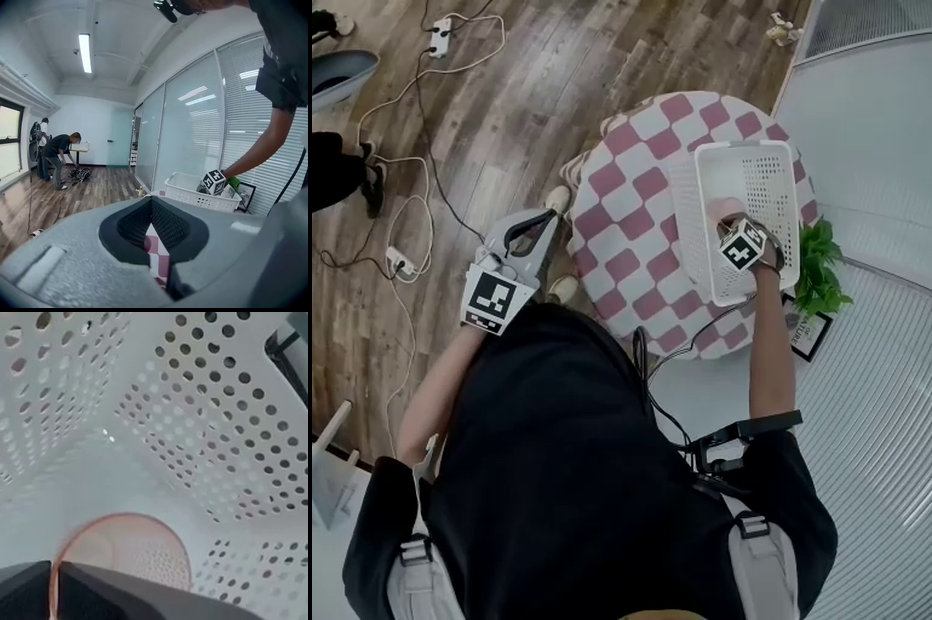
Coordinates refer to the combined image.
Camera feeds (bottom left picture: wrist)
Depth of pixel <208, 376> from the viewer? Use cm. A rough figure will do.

17 centimeters

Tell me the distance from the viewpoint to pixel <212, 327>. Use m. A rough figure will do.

0.14 meters

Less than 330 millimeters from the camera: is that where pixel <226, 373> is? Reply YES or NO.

YES

